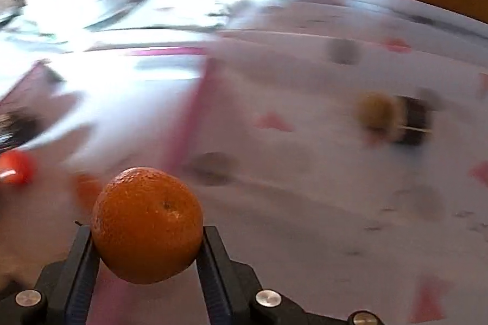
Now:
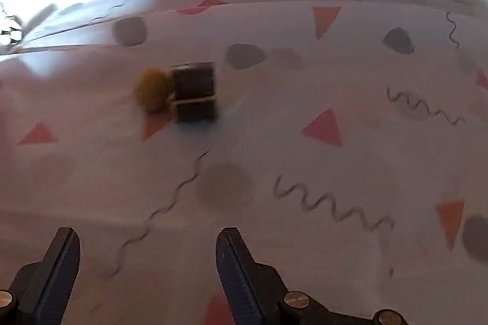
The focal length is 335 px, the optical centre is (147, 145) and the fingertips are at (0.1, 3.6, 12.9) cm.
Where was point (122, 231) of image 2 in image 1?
[361, 221]
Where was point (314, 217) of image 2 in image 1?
[477, 238]
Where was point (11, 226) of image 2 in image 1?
[265, 199]
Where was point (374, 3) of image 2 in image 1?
out of view
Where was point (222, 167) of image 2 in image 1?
[427, 188]
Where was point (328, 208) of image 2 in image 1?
[485, 234]
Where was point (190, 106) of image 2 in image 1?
[409, 133]
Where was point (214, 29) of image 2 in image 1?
[411, 70]
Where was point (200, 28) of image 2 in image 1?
[400, 66]
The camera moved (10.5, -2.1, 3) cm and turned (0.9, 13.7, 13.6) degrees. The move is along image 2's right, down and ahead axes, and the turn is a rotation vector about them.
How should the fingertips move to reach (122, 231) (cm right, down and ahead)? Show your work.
Same point in image 1: (361, 221)
Lens distortion: too large to triangulate
Estimated depth ≈ 16.3 cm
Right of the camera = (x − centre x) × depth / focal length = (122 − 147) × 16.3 / 335 = -1.2 cm
Down from the camera = (y − centre y) × depth / focal length = (231 − 145) × 16.3 / 335 = 4.2 cm
From the fingertips = (right, down, depth) − fingertips = (-1.2, 4.2, 16.3) − (0.1, 3.6, 12.9) = (-1.3, 0.6, 3.4) cm
Is that point where the fingertips would close? no
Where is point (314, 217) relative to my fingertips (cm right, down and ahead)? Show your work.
Same point in image 1: (477, 238)
Lens distortion: too large to triangulate
Estimated depth ≈ 14.6 cm
Right of the camera ≈ 8.1 cm
Down from the camera ≈ 3.5 cm
From the fingertips = (right, down, depth) − fingertips = (8.1, 3.5, 14.6) − (0.1, 3.6, 12.9) = (8.0, -0.1, 1.7) cm
Is that point where the fingertips would close? no
